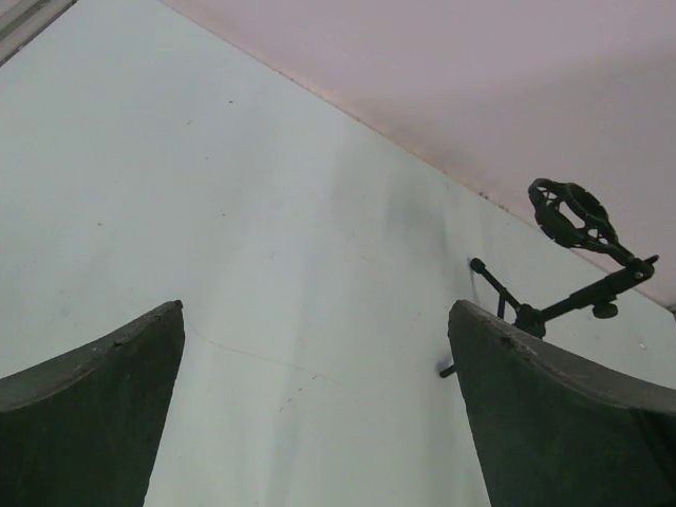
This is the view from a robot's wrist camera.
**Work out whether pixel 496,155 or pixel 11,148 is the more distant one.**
Pixel 496,155

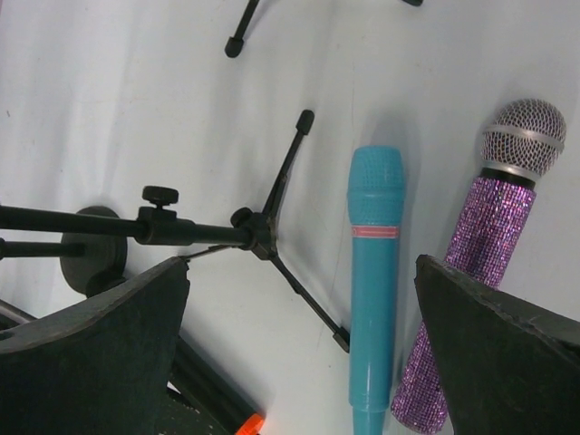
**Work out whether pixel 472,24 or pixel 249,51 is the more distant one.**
Pixel 249,51

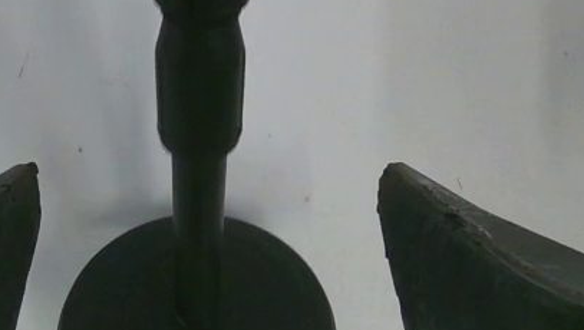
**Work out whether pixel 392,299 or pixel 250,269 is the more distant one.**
Pixel 392,299

